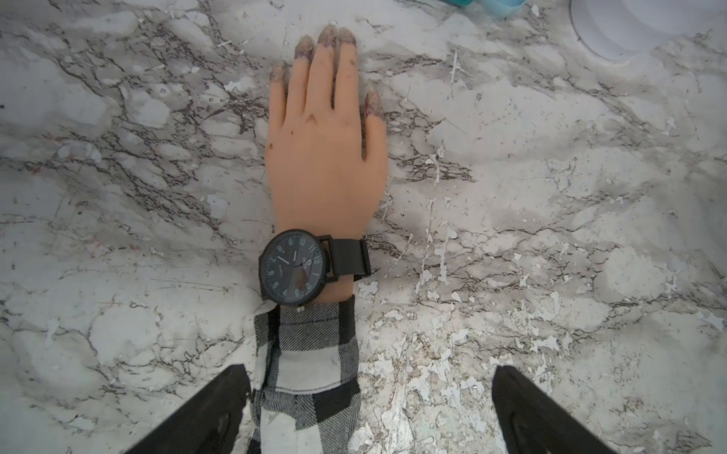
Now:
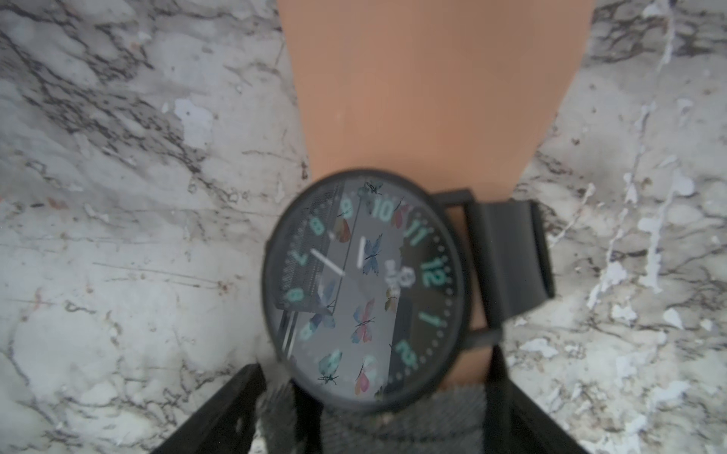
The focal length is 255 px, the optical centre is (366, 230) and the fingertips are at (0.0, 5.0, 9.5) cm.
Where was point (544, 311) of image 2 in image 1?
[394, 295]
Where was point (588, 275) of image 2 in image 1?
[414, 276]
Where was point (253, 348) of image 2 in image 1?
[240, 323]
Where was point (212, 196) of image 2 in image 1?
[223, 241]
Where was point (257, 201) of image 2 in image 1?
[248, 244]
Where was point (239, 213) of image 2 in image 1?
[238, 250]
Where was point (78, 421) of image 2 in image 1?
[126, 377]
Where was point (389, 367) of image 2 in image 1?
[303, 292]
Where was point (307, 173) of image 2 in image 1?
[274, 230]
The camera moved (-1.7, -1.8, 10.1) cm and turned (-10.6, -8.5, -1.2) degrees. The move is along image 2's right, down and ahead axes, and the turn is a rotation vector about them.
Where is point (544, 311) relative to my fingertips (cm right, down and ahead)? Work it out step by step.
In image 1: (394, 295)
Lens distortion: small
Without the rotation = (394, 295) rotated by (10.6, 8.5, 1.2) degrees = (431, 248)
Shift in x = 431 - 544 = -113 px
Pixels from centre = 431 - 366 = 65 px
Depth = (focal length · move right - pixels from centre · move ahead) / shift = (255 · (-1.7) - 65 · 10.1) / (-113) = (-433.5 - 656.5) / (-113) = -1090 / (-113) = 9.6 cm
Right of the camera ≈ 6.7 cm
Down from the camera ≈ 2.9 cm
From the fingertips = (right, down, depth) - fingertips = (6.7, 2.9, 9.6) - (0.0, 5.0, 9.5) = (6.7, -2.1, 0.1) cm
Between the fingers? no
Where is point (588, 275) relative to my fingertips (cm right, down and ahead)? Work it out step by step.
In image 1: (414, 276)
Lens distortion: small
Without the rotation = (414, 276) rotated by (10.6, 8.5, 1.2) degrees = (453, 231)
Shift in x = 453 - 588 = -135 px
Pixels from centre = 453 - 366 = 87 px
Depth = (focal length · move right - pixels from centre · move ahead) / shift = (255 · (-1.7) - 87 · 10.1) / (-135) = (-433.5 - 878.7) / (-135) = -1312.2 / (-135) = 9.7 cm
Right of the camera = (x - centre x) · depth / focal length = (588 - 366) · 9.7 / 255 = 8.4 cm
Down from the camera = (y - centre y) · depth / focal length = (275 - 230) · 9.7 / 255 = 1.7 cm
From the fingertips = (right, down, depth) - fingertips = (8.4, 1.7, 9.7) - (0.0, 5.0, 9.5) = (8.4, -3.3, 0.2) cm
Between the fingers? no
